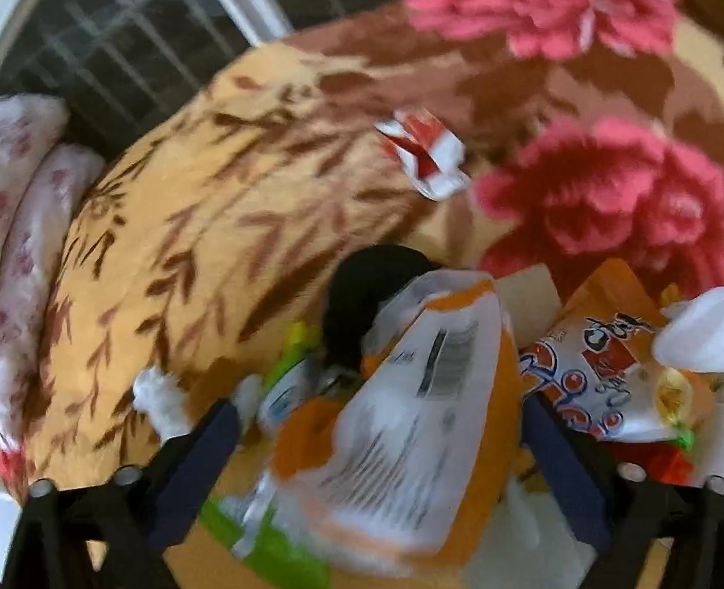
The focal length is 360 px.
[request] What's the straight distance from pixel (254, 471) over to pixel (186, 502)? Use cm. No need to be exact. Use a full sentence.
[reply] Measured in 3D, the distance from pixel (254, 471) to pixel (186, 502) is 14 cm.
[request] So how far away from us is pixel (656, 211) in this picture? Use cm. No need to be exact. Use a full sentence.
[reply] By my estimate, pixel (656, 211) is 16 cm from the camera.
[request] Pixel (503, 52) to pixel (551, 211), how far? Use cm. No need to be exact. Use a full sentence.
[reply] Measured point to point, pixel (503, 52) and pixel (551, 211) are 19 cm apart.
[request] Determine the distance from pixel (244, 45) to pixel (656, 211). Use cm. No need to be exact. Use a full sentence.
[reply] Pixel (244, 45) and pixel (656, 211) are 66 cm apart.
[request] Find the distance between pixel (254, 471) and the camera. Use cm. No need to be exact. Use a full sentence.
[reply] Relative to the camera, pixel (254, 471) sits at a depth of 20 cm.
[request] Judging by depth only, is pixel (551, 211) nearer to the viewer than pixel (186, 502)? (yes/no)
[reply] No
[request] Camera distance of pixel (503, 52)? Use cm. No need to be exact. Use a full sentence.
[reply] The z-distance from the camera to pixel (503, 52) is 26 cm.
